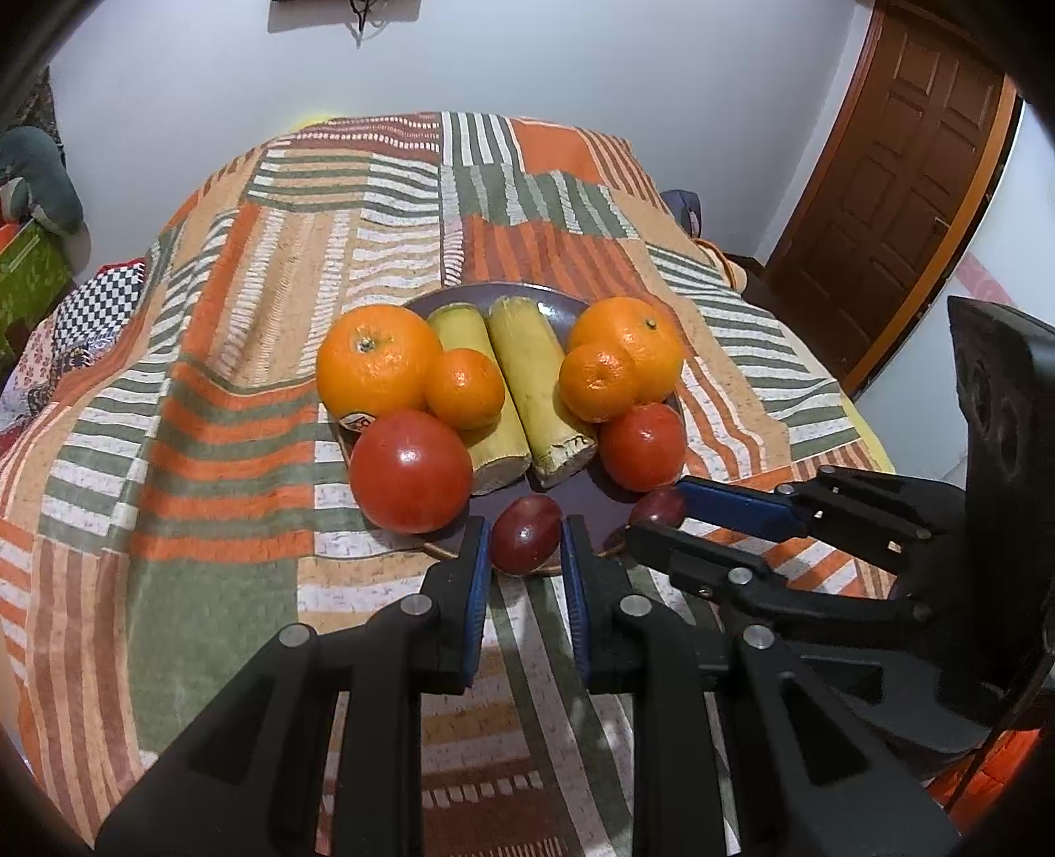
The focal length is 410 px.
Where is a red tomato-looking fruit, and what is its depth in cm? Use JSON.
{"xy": [412, 468], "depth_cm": 14.3}
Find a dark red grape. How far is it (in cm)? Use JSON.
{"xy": [525, 534], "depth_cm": 11.4}
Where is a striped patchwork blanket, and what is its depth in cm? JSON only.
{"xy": [379, 212], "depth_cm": 31.8}
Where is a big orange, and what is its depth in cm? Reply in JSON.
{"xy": [375, 358], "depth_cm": 16.2}
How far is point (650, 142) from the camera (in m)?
1.193
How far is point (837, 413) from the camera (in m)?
0.292
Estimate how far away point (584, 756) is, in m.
0.120
